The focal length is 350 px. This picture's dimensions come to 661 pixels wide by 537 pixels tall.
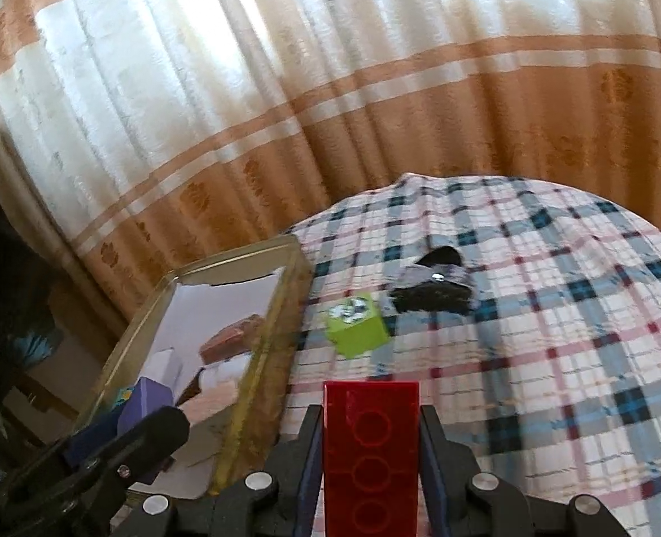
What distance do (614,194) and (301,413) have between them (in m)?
0.80

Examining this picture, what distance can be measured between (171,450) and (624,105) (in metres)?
0.87

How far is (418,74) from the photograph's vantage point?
511 mm

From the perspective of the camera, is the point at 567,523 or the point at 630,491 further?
the point at 630,491

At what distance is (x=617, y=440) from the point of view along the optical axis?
119 mm

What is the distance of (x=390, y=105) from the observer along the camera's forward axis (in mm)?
553

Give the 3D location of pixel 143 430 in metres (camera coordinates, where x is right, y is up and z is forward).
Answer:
(-0.078, -0.061, 0.114)

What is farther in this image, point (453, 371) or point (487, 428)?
point (453, 371)

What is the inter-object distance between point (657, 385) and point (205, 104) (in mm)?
757

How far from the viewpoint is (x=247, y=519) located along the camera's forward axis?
2.30 inches

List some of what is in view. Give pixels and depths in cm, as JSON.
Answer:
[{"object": "tray", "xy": [252, 383], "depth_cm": 21.6}, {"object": "green cube", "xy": [356, 326], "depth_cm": 25.2}, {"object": "plaid tablecloth", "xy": [562, 343], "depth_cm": 19.0}, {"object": "red brick", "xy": [371, 462], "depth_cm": 9.7}]

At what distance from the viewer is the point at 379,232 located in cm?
40.0

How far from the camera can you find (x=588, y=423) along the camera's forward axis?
138 millimetres

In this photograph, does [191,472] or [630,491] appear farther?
[191,472]

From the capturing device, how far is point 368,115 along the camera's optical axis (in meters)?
0.58

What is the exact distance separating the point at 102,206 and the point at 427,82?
896 mm

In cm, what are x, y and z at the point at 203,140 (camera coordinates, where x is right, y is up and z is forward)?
(-30.3, 31.0, 74.9)

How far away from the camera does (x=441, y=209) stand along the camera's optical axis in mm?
390
